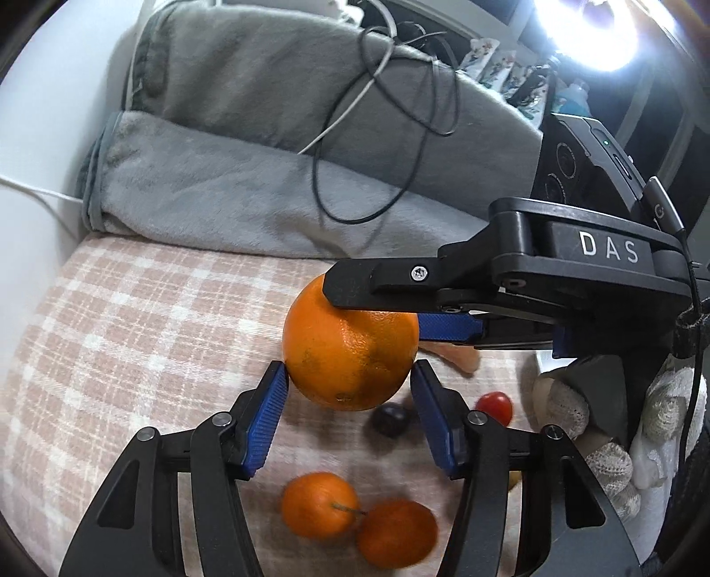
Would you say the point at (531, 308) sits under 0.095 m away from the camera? yes
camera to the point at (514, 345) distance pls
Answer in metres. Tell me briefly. The point at (514, 345) sits about 0.134 m away.
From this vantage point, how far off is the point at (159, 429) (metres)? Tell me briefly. Estimated at 0.107 m.
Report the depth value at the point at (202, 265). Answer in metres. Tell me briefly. The point at (202, 265) sits about 0.188 m away.
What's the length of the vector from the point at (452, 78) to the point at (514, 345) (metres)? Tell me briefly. Roughly 0.218 m in a straight line.
